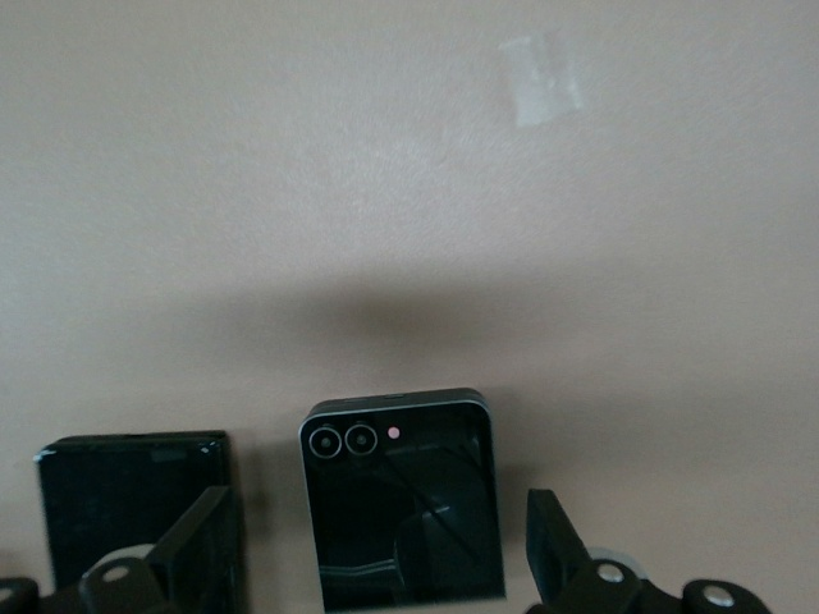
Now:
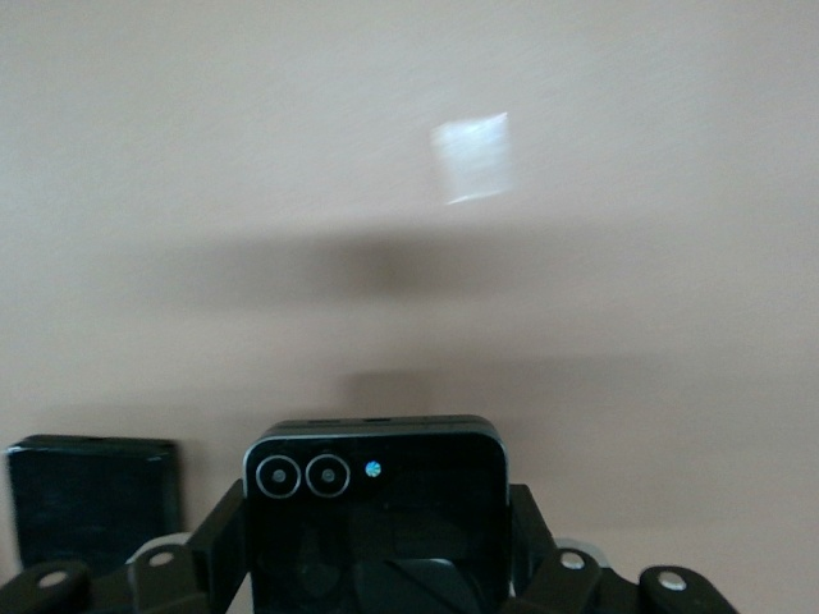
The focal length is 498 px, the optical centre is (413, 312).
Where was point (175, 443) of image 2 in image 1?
[225, 433]
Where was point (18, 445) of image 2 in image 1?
[48, 449]
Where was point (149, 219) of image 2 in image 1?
[188, 175]
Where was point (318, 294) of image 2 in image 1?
[379, 245]
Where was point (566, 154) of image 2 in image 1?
[643, 62]
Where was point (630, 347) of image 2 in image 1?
[735, 276]
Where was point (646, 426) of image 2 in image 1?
[763, 369]
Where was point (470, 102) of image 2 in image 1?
[533, 15]
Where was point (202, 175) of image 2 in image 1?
[245, 121]
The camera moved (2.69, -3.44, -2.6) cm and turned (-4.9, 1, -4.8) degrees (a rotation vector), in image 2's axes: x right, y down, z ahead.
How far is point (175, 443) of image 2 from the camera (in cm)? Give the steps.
Same point in image 1: (225, 433)
Lens distortion: small
Without the rotation = (225, 433) rotated by (4.9, -1, 4.8) degrees = (210, 373)
Disparity in y = 373 − 443 = -70 px
Pixels from centre = 373 − 312 = 61 px
Depth = (focal length × move down − pixels from centre × move ahead) / disparity = (498 × (-3.44) − 61 × (-2.6)) / (-70) = (-1713.12 − (-158.6)) / (-70) = -1554.52 / (-70) = 22.2 cm
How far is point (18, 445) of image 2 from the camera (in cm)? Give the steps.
Same point in image 1: (48, 449)
Lens distortion: small
Without the rotation = (48, 449) rotated by (4.9, -1, 4.8) degrees = (32, 375)
Disparity in y = 375 − 445 = -70 px
Pixels from centre = 375 − 312 = 63 px
Depth = (focal length × move down − pixels from centre × move ahead) / disparity = (498 × (-3.44) − 63 × (-2.6)) / (-70) = (-1713.12 − (-163.8)) / (-70) = -1549.32 / (-70) = 22.1 cm
